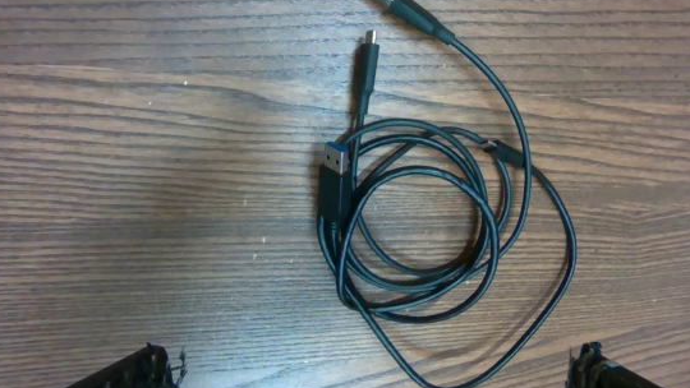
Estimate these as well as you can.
A horizontal line sweeps down the photo from the top edge. Which of the USB plug at pixel (335, 167) or the smaller plug at pixel (369, 45) does it touch first? Format: JSON
Answer: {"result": "the smaller plug"}
If you read the image row by row starting at the top edge, which of the USB plug at pixel (335, 167) or the smaller plug at pixel (369, 45) comes up first? Format: JSON
Answer: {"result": "the smaller plug"}
